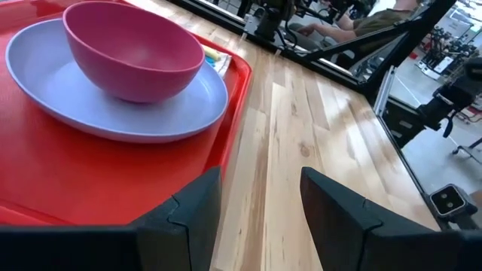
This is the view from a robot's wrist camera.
Measure the sideways offset of the tray near (x=80, y=179) from the jaws.
[A] 155 millimeters right
[B] 155 millimeters left
[B]
The tray near (x=80, y=179): still ahead of the fingertips after they advance 61 millimeters in the direction they face?
[A] Yes
[B] No
[A]
